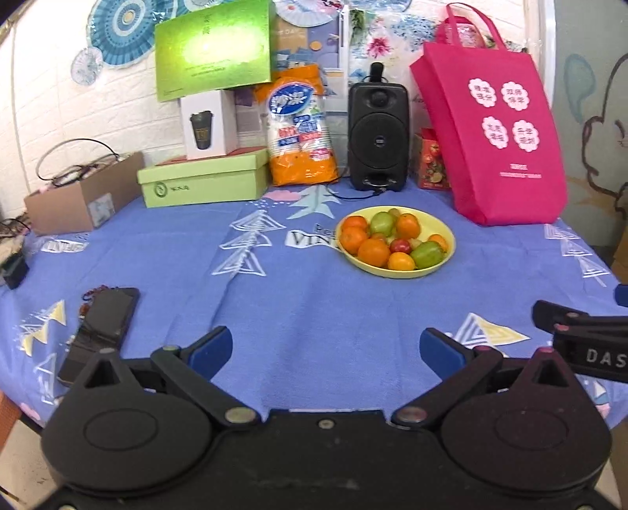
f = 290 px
(1) Report the depth value at the flat green box near (204, 181).
Solution: approximately 0.548 m
(2) What's the distance from my viewpoint to point (548, 311)?
Solution: approximately 0.149 m
(3) Depth reading at the blue patterned cloth near (314, 314)?
Solution: approximately 0.318 m
(4) I'd like to know which is nearer the camera: the white cup box near (210, 124) or point (404, 229).
Solution: point (404, 229)
(5) Can you tell how far the cardboard box near (79, 200) is from the camera?
Solution: approximately 0.458 m
(6) How far does the yellow plate near (448, 235) sit from point (548, 311)?
Solution: approximately 0.292 m
(7) The yellow plate near (448, 235) is how far from the camera?
Solution: approximately 0.429 m
